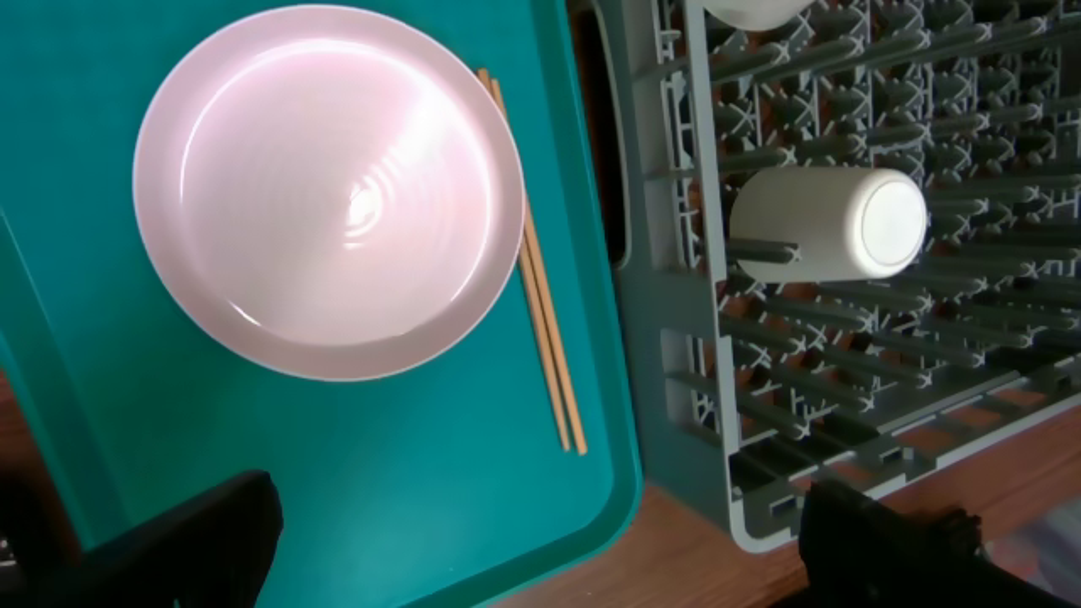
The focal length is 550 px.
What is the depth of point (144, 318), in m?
0.27
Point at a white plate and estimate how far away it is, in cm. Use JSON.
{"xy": [328, 178], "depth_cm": 28.7}
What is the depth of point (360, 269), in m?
0.30
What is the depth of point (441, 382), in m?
0.33
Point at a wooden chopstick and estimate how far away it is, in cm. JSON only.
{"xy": [537, 294], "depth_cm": 33.9}
